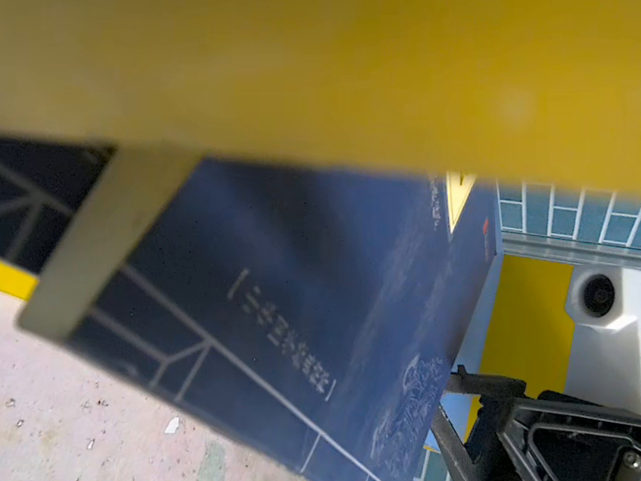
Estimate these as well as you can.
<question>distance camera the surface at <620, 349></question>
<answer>Roughly 9.0 inches.</answer>
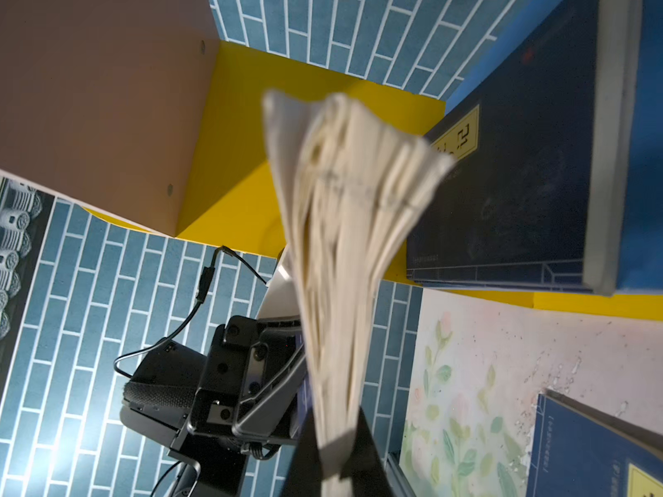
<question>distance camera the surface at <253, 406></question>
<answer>Roughly 5.6 inches.</answer>
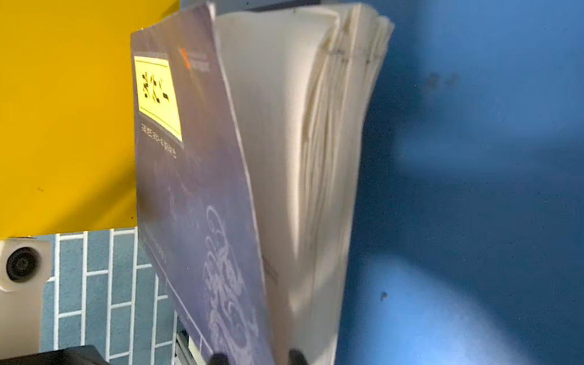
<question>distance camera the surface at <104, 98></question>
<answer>Roughly 9.8 inches.</answer>
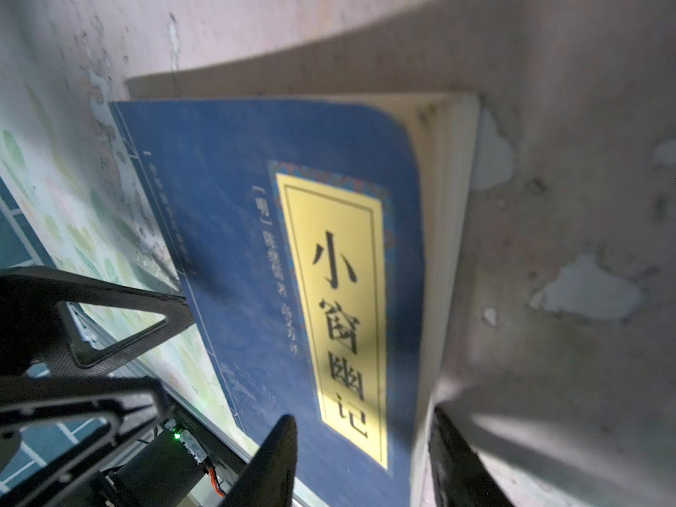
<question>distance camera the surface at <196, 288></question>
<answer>Roughly 4.9 inches.</answer>
